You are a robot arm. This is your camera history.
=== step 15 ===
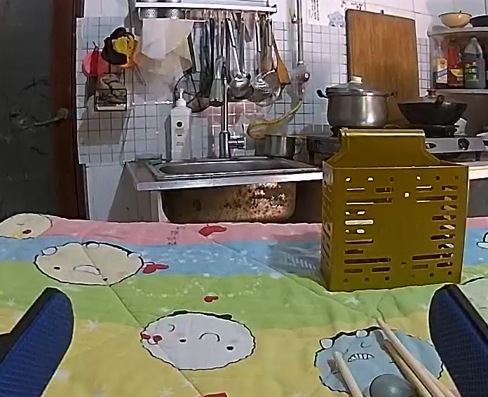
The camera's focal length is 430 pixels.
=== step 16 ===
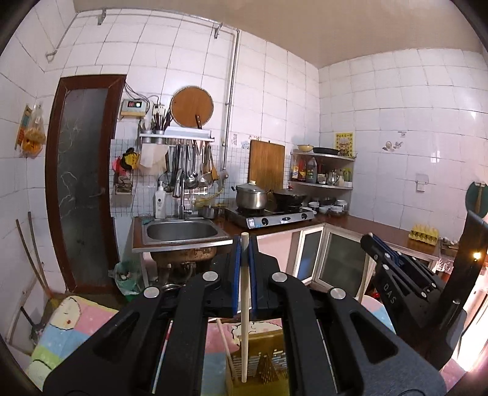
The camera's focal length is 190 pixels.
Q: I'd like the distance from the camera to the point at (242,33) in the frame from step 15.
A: 1.72m
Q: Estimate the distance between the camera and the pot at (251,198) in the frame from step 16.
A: 1.36m
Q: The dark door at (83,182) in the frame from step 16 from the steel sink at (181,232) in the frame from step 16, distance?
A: 0.89m
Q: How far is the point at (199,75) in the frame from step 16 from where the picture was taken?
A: 1.36m
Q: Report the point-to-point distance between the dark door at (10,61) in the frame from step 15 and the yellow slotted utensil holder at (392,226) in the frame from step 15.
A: 1.64m
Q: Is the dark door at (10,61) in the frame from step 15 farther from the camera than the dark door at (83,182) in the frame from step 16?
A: yes
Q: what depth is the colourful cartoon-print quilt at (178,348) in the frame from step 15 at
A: 0.33m
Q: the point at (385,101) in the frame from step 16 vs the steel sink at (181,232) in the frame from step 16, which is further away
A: the point at (385,101) in the frame from step 16
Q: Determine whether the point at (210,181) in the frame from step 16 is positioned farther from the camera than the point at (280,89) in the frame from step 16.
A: no
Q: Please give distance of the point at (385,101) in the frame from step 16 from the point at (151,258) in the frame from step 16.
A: 2.53m
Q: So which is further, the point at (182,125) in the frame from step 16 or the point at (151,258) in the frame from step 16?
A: the point at (182,125) in the frame from step 16
